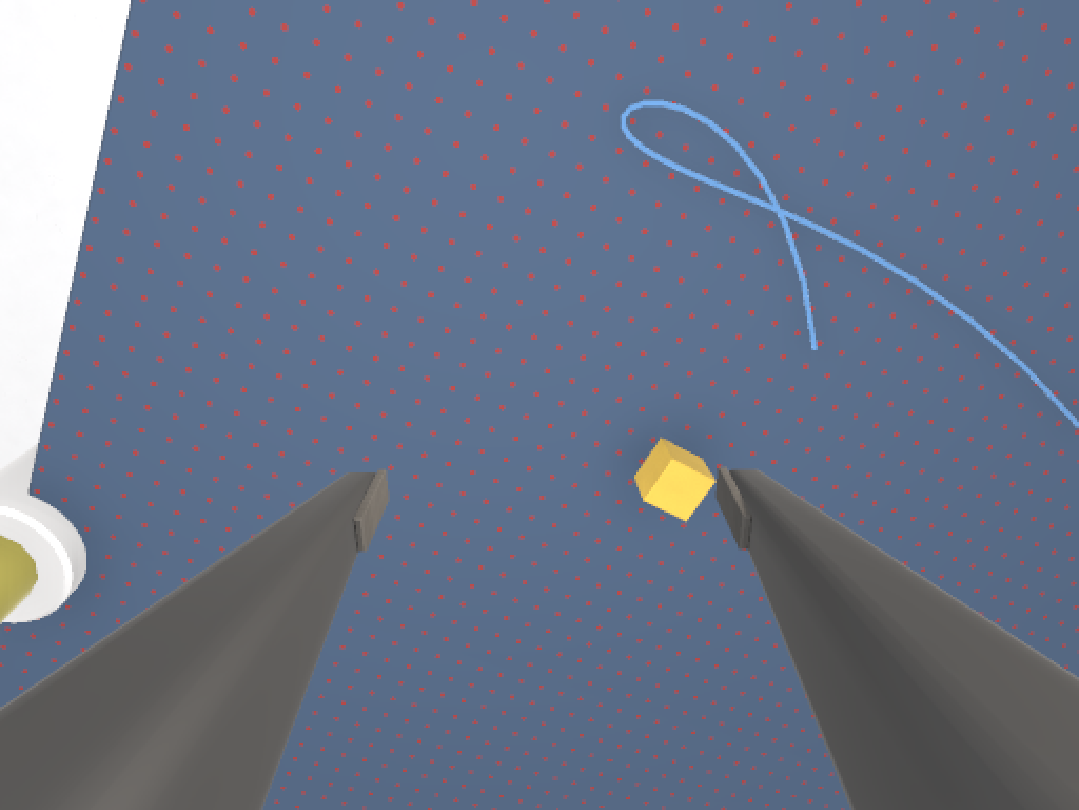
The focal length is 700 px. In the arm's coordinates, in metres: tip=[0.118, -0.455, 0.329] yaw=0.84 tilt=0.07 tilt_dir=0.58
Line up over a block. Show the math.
Block: at (673, 479)
Where the gripper would land: (511, 231)
Gap right in the image ~ 0.095 m
Gap up in the image ~ -0.148 m
Image right, in the arm's axes = (cos(yaw), sin(yaw)) = (cos(0.84), sin(0.84)) = (0.667, 0.745)
Image up, in the arm's axes = (-sin(yaw), cos(yaw)) = (-0.745, 0.667)
Move = gap right * image right + gap up * image up = 0.095 * (0.667, 0.745) + (-0.148) * (-0.745, 0.667) = (0.174, -0.028) m
New position = tip + move = (0.118, -0.455) + (0.174, -0.028) = (0.292, -0.483) m
Distance to move = sqrt(0.174**2 + (-0.028)**2) = 0.176 m
Lined up already (within 0.02 m)? 0.176 >= 0.02, so no
